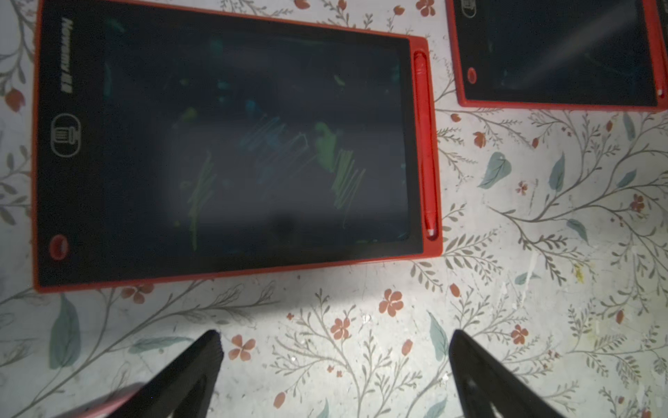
The gripper's remaining advance to be level with the small red tablet at (223, 145) is 7.0 cm.
The along-axis distance from the fingertips to the red stylus at (427, 145) works out to 9.8 cm.
With the gripper as reference, the small red tablet at (223, 145) sits to the left.
With the gripper as reference, the red stylus at (427, 145) sits to the right.
